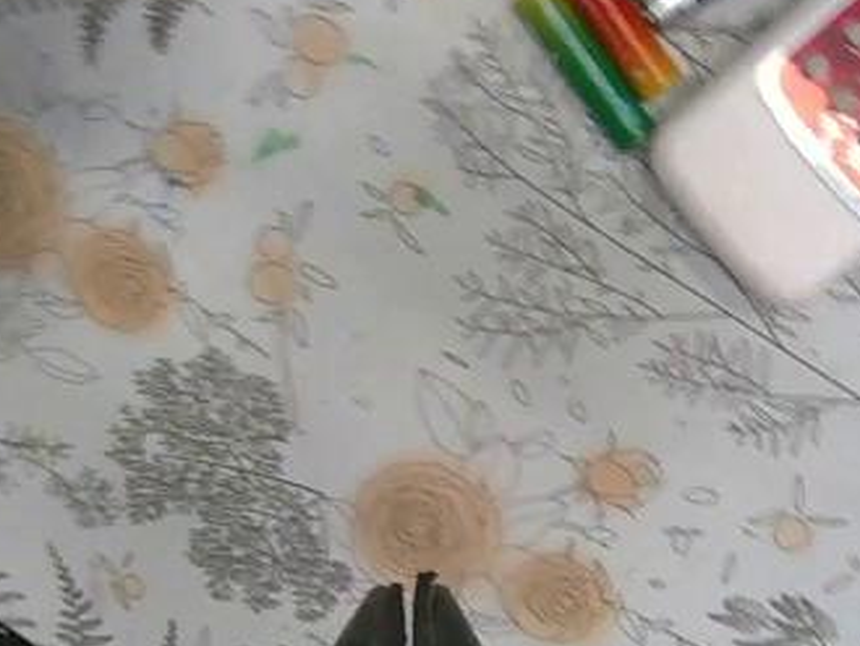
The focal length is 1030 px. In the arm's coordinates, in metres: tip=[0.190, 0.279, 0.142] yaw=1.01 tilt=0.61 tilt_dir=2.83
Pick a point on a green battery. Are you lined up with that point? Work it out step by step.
Green battery: pixel (542, 6)
Going straight down, the gripper lands at: (499, 410)
Offset right in the picture ≈ 0.009 m
Offset up in the picture ≈ 0.097 m
Picture right, in the arm's axes = (cos(yaw), sin(yaw)) = (cos(1.01), sin(1.01)) = (0.532, 0.847)
Picture up, in the arm's axes = (-sin(yaw), cos(yaw)) = (-0.847, 0.532)
Move = offset right × picture right + offset up × picture up = 0.009 × (0.532, 0.847) + 0.097 × (-0.847, 0.532) = (-0.077, 0.059) m
Goal = tip + move = (0.190, 0.279) + (-0.077, 0.059) = (0.113, 0.338) m
Length of the move = √((-0.077)² + 0.059²) = 0.097 m
Lined up (within 0.02 m)? 0.097 ≥ 0.02, so no
